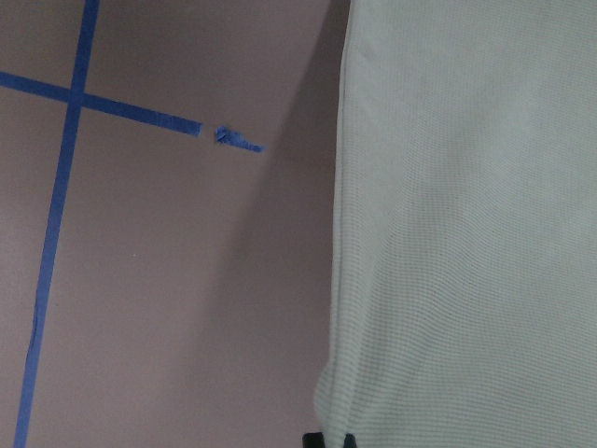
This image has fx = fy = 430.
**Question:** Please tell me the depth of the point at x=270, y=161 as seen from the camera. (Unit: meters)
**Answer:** ~0.315 m

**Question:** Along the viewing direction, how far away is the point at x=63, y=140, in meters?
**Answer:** ~0.302 m

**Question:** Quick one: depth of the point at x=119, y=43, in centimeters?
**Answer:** ~30.2 cm

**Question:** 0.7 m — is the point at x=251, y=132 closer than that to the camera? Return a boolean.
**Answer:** true

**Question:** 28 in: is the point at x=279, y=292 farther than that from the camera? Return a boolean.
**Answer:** false

